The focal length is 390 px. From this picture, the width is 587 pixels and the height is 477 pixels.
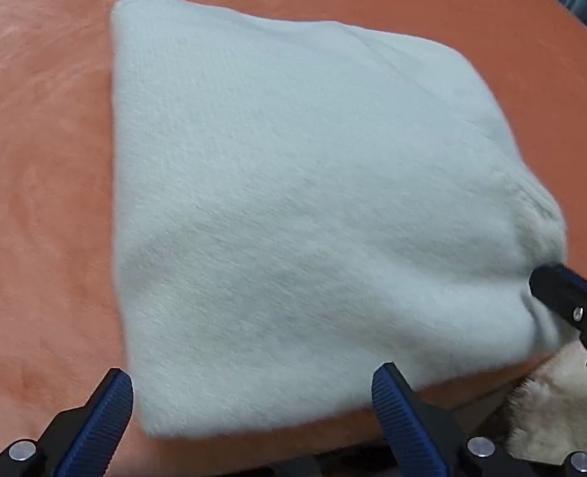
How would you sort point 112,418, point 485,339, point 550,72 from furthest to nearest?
1. point 550,72
2. point 485,339
3. point 112,418

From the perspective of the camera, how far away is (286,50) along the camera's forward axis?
18.1 cm

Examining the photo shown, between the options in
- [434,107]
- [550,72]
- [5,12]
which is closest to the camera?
[434,107]

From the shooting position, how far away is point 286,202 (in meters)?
0.132

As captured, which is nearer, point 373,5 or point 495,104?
point 495,104

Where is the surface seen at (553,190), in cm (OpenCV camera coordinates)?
(23.8, -4.7, 29.4)

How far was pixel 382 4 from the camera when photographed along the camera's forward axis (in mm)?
411

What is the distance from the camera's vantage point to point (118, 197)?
5.57 inches

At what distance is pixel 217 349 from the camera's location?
12.0 centimetres

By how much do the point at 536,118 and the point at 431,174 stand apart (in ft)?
0.997

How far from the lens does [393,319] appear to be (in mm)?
138

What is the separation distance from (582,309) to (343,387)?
13.0cm

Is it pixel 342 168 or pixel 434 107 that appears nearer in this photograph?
pixel 342 168

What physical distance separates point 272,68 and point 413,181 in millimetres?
81

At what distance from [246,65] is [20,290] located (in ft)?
0.544

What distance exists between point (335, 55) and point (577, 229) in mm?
261

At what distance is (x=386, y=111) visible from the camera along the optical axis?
17.3 centimetres

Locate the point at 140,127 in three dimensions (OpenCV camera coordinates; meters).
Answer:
(-0.062, -0.047, 0.147)

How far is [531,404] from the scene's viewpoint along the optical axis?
216 millimetres

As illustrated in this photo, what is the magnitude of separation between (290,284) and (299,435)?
9.5 cm

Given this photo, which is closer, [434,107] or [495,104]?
[434,107]

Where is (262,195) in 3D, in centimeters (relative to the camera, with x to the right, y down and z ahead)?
(-1.0, -1.4, 13.0)

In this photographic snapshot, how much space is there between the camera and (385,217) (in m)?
0.144
